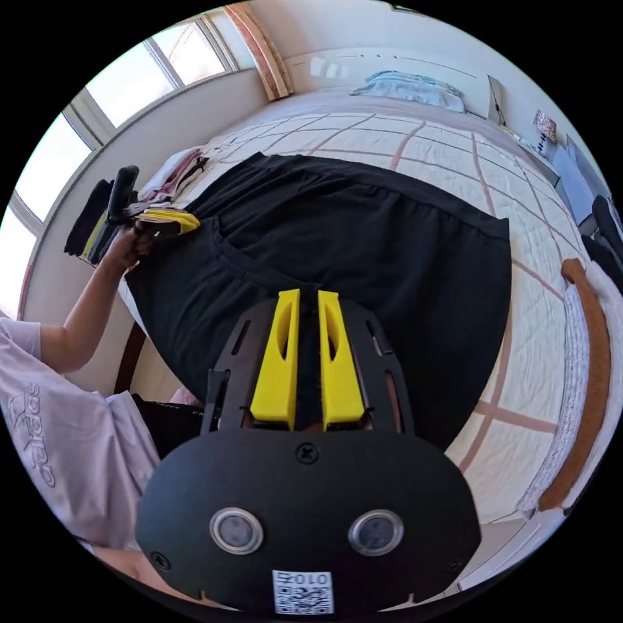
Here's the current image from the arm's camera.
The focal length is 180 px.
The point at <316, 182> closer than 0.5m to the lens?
yes
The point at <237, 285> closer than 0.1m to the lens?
no
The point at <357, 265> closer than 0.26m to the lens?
yes
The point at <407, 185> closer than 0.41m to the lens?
yes
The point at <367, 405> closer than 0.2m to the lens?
yes
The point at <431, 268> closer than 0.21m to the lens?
yes
